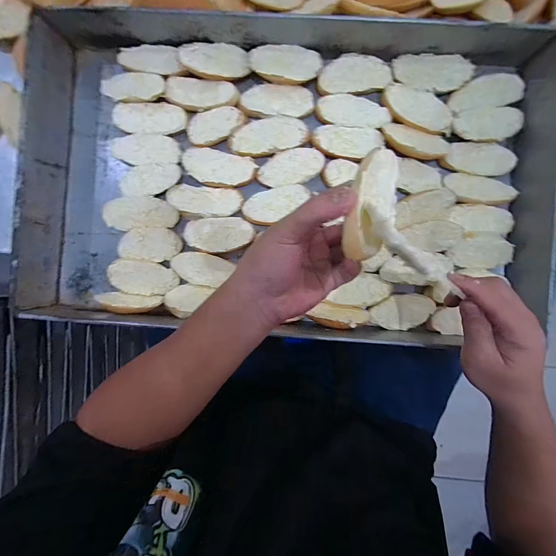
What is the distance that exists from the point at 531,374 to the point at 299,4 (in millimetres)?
462

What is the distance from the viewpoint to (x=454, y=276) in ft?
0.76

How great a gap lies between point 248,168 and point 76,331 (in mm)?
601

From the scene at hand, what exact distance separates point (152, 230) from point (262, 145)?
177 mm

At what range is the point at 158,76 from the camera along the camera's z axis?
1.223 ft

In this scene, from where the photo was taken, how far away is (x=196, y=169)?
380 mm

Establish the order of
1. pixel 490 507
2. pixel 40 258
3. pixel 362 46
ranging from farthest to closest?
pixel 40 258, pixel 362 46, pixel 490 507

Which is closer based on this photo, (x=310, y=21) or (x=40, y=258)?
(x=310, y=21)

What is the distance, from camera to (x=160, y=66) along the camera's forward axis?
0.37m

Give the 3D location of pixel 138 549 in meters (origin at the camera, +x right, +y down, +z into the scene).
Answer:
(-0.083, 0.161, 0.185)

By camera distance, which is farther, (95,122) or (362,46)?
(95,122)

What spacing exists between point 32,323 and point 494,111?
0.84 m

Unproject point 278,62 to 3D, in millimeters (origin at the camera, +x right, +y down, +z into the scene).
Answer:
(1, -271, 358)

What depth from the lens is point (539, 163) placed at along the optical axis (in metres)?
0.33

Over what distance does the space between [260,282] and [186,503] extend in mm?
168

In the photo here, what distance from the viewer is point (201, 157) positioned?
1.252 feet

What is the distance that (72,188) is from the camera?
409mm

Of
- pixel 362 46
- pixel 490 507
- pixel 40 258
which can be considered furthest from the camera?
pixel 40 258

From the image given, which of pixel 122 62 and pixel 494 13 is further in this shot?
pixel 122 62

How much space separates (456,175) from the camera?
1.203 feet

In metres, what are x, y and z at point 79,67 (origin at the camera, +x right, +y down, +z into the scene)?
(-0.269, -0.288, 0.398)

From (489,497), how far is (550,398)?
1.27m

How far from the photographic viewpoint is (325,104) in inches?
14.43
